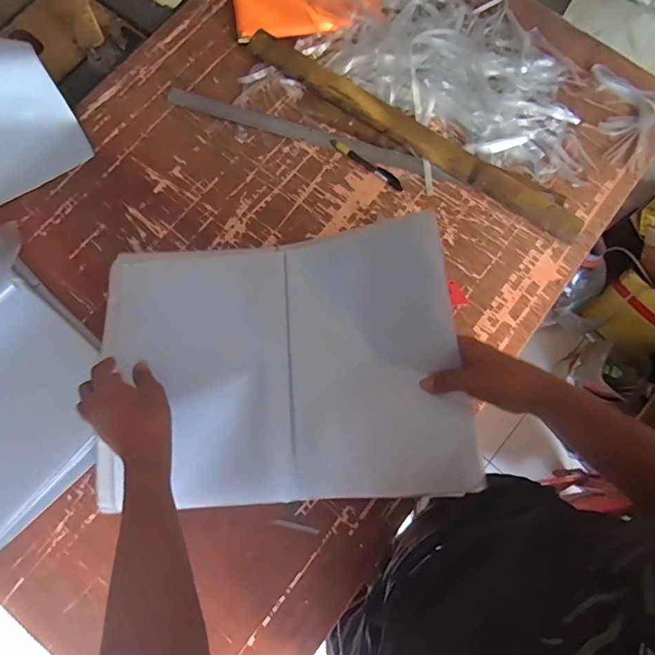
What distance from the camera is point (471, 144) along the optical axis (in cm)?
72.4

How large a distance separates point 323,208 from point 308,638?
584mm

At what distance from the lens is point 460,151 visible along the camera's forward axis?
28.12 inches

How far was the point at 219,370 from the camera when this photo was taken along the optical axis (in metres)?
0.625

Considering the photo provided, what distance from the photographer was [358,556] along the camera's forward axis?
1.941ft

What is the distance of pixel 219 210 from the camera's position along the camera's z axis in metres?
0.703

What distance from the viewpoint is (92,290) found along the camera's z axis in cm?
67.2

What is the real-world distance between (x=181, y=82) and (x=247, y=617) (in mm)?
798

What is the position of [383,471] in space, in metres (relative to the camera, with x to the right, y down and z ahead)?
(0.071, 0.184, 0.586)

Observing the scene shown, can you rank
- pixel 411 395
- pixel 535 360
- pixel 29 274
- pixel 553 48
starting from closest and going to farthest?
pixel 411 395
pixel 29 274
pixel 553 48
pixel 535 360

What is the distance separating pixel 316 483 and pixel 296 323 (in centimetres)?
21.3

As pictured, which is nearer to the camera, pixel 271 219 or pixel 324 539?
pixel 324 539

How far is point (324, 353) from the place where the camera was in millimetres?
620

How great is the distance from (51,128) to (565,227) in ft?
2.638

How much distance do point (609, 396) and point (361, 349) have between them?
1.023 metres

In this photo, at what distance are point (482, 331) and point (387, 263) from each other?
19.1 centimetres

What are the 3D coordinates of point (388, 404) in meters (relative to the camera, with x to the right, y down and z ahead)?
(0.079, 0.100, 0.592)

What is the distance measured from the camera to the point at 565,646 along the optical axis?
0.236m

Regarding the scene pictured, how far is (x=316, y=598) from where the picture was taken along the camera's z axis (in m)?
0.582

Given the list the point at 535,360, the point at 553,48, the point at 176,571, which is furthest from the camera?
the point at 535,360

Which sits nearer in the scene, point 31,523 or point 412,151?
point 31,523

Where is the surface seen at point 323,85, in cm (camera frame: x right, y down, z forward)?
(-0.7, -39.3, 74.4)

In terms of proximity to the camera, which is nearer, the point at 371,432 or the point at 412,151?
the point at 371,432
